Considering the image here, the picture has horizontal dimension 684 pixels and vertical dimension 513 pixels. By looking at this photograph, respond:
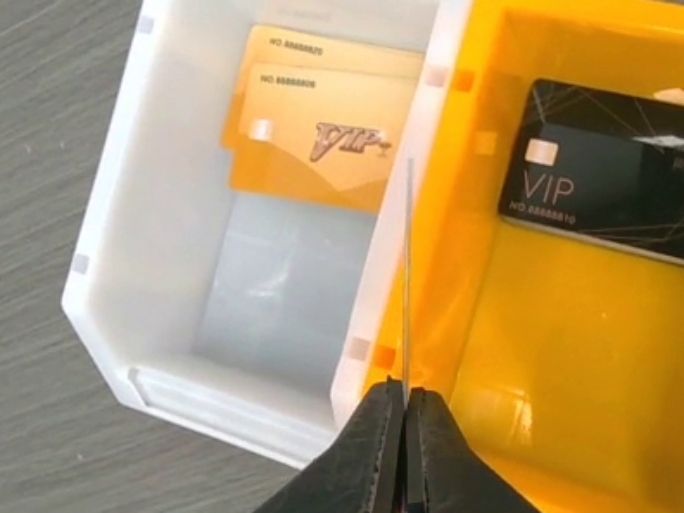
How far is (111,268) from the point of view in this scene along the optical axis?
286mm

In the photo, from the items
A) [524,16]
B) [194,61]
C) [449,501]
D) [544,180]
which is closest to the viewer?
[449,501]

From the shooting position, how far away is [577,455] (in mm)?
276

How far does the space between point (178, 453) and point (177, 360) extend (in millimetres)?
50

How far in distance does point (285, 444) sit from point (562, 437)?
0.351 feet

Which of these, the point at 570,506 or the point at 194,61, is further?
the point at 194,61

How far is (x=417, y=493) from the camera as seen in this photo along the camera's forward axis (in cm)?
9.0

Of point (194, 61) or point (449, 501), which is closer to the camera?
point (449, 501)

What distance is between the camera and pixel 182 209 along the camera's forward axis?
316mm

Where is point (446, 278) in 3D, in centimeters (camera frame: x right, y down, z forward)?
(3.6, 0.8, 25.1)

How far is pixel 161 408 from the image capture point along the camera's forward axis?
0.31 m

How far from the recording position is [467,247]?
0.26 metres

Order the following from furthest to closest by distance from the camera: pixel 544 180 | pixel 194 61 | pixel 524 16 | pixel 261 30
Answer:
pixel 261 30 → pixel 194 61 → pixel 544 180 → pixel 524 16

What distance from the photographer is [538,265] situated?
0.954 feet

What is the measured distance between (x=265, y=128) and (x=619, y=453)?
19.1cm

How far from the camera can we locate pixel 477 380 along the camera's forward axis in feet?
0.96

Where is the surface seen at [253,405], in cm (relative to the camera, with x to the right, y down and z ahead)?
(-3.3, 5.7, 28.7)

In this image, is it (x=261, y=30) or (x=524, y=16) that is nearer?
(x=524, y=16)

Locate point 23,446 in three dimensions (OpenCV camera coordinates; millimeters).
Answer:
(-157, 95, 379)

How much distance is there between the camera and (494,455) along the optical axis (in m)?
0.29

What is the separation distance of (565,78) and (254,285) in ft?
0.52

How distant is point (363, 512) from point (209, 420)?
8.91 inches

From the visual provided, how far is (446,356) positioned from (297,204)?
10.2cm
